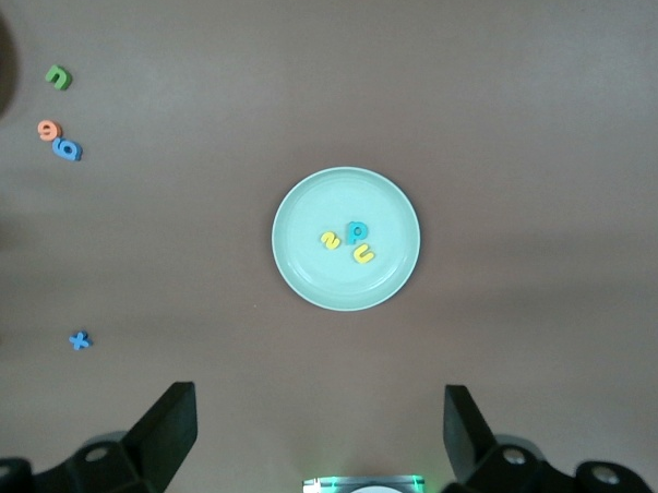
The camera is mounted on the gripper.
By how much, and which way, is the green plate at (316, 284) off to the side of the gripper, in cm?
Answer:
3.5 cm left
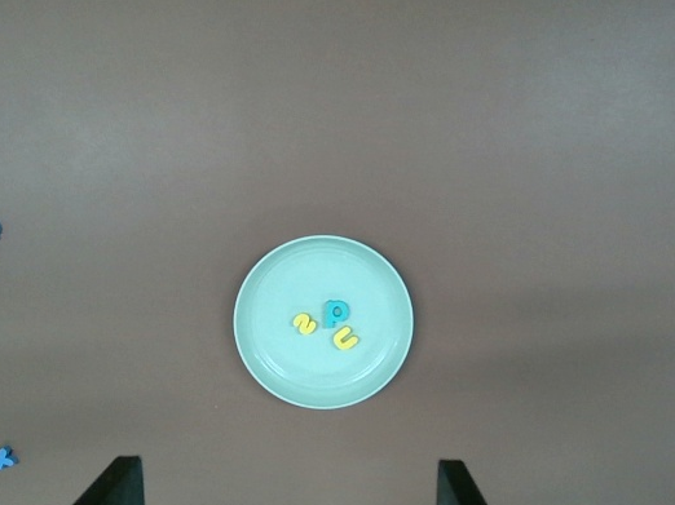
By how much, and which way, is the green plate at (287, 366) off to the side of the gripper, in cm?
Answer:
3.2 cm left
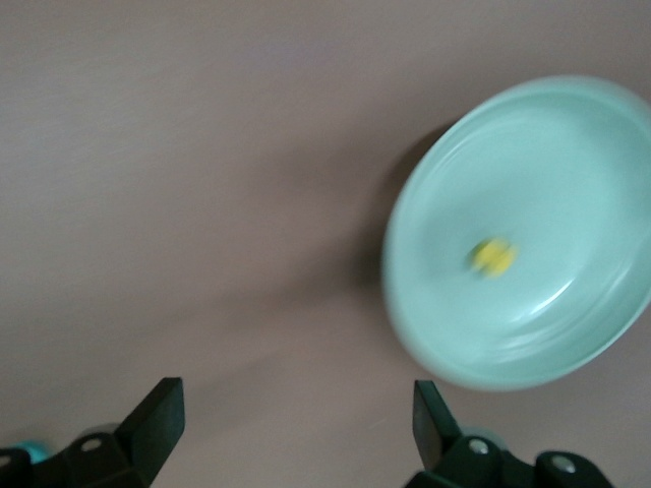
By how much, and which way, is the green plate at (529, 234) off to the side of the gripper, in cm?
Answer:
14.8 cm right
